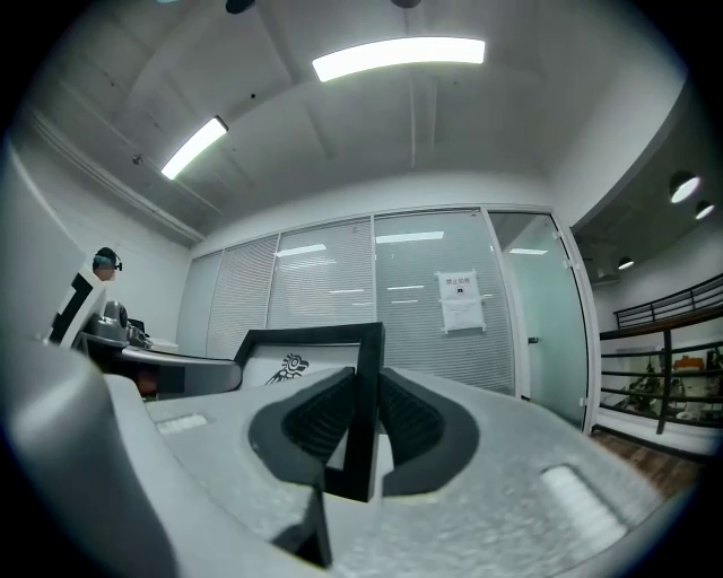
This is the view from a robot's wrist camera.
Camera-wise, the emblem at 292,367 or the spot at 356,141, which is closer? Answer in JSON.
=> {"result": "emblem at 292,367"}
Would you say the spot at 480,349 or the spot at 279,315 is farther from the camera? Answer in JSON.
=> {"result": "spot at 279,315"}
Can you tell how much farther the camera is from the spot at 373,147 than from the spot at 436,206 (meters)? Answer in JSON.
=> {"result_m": 0.41}
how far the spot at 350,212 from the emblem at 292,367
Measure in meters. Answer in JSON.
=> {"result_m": 1.84}
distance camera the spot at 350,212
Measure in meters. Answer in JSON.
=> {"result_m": 1.76}
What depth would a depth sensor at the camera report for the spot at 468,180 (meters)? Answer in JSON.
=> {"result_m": 1.58}
